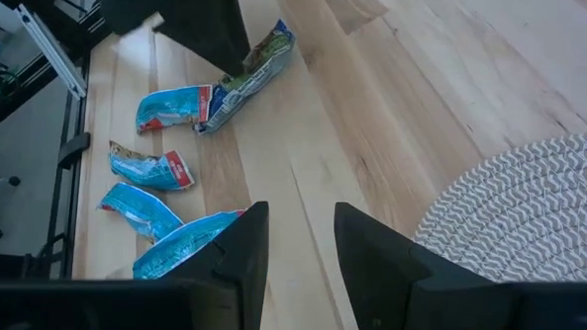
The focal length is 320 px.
Is it a move to the right to line the TCP up with the bars seen at (172, 167)? Nope.
What's the along-axis gap between the gripper tips and the bars seen at (172, 167)? No need to be exact. Say it as you would aloud. Eighteen centimetres.
